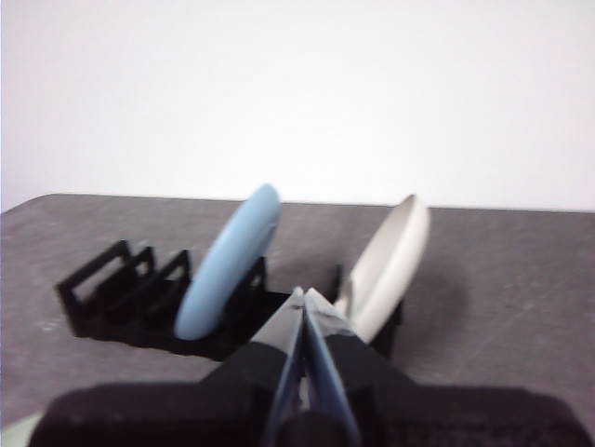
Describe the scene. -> A black slotted rack stands on a dark grey surface, holding a light blue plate-like dish and a whitish one. The gripper's fingers reach in from the bottom of the view, and a pale wall fills the background. Part of a pale greenish object shows in the bottom left corner.
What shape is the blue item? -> It looks like a round, shallow dish seen nearly edge-on.
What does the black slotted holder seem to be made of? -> Possibly plastic or painted metal
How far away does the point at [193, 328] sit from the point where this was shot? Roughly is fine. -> 43 cm
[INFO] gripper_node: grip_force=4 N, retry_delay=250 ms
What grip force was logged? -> 4 N
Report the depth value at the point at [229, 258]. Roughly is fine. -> 40 cm
